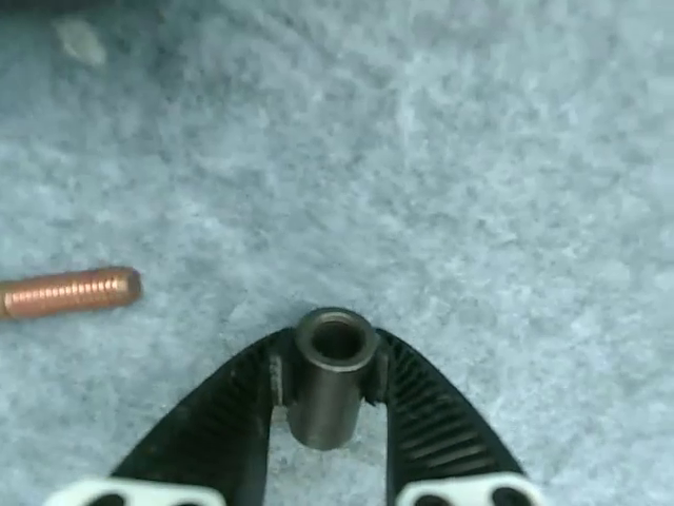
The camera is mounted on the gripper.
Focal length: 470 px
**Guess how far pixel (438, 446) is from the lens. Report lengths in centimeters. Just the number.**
8.6

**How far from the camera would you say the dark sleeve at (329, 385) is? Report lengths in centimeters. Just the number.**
10.5

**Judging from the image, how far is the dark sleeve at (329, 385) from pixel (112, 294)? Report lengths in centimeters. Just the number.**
5.4

